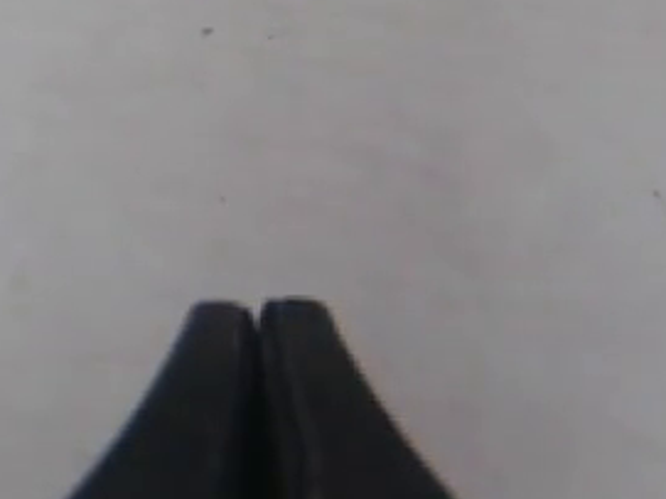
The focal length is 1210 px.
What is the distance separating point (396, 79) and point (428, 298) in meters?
0.042

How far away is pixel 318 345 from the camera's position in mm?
108

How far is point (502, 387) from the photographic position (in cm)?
23.3

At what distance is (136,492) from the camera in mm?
84

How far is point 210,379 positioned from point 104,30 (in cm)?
15.7

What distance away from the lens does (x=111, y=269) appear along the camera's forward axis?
24.5 centimetres

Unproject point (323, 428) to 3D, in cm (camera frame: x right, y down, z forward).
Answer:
(-0.1, 1.3, 9.4)

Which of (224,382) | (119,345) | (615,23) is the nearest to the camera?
(224,382)

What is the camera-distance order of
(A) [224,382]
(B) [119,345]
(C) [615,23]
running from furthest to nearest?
(B) [119,345] → (C) [615,23] → (A) [224,382]

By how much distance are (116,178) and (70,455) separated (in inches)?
2.20

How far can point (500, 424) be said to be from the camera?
233 mm

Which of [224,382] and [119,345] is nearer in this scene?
[224,382]

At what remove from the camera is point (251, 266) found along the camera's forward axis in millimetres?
240

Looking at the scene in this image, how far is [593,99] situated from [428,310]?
5.0cm

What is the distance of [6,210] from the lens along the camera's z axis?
0.248 metres

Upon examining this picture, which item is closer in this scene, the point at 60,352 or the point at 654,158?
the point at 654,158

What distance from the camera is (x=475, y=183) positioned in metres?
0.231

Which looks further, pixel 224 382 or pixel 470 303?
pixel 470 303

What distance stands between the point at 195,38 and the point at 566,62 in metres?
0.073

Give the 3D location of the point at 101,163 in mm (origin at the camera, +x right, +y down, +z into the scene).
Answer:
(-47, -17, 244)

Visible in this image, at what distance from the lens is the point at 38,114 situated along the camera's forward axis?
0.246 meters

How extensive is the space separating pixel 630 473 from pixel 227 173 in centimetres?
9.2

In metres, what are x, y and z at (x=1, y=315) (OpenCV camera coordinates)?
(-0.068, 0.014, 0.249)
